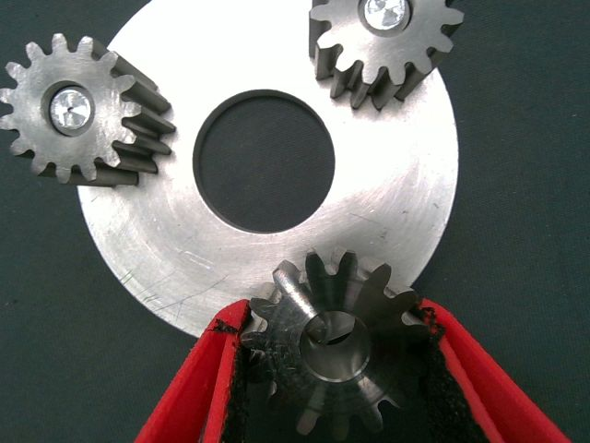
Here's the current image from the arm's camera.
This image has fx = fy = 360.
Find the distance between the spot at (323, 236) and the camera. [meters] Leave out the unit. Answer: 0.131
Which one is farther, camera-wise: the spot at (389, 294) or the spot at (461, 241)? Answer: spot at (461, 241)
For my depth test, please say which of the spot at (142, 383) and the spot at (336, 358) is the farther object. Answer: spot at (142, 383)
